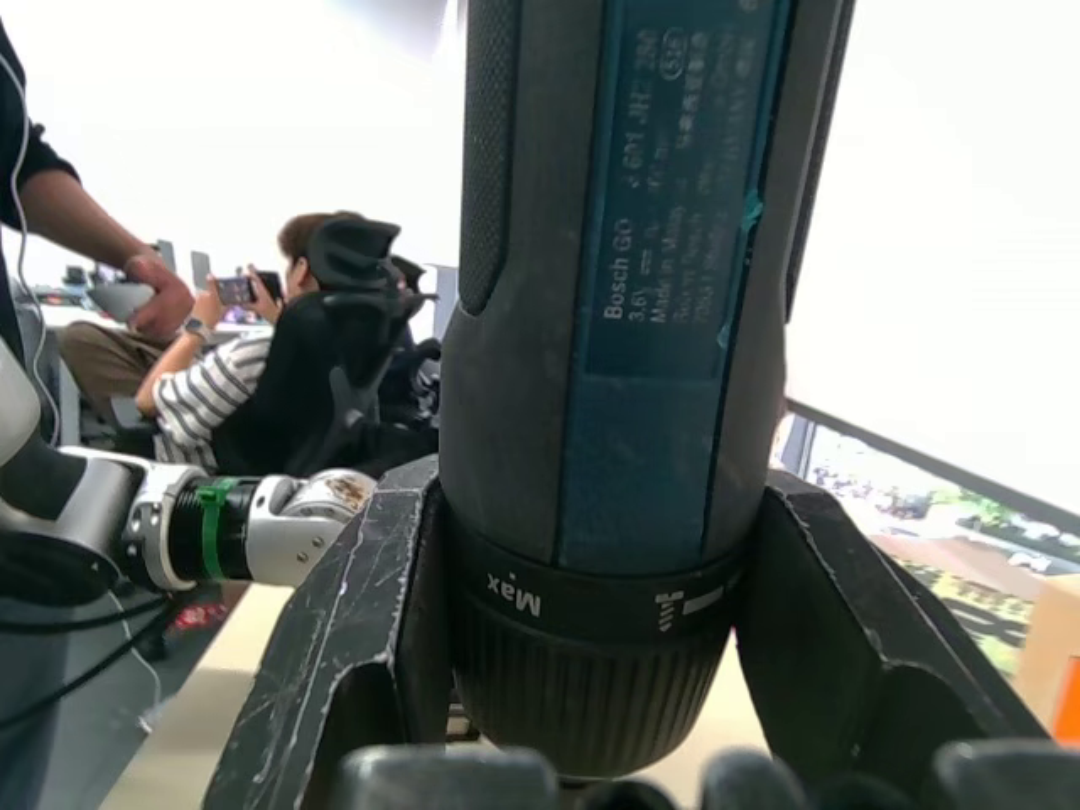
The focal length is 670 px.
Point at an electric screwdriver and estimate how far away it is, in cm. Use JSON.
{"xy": [613, 353], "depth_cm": 6.2}
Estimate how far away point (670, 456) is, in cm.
6.6
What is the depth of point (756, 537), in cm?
8.0
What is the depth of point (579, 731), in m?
0.081
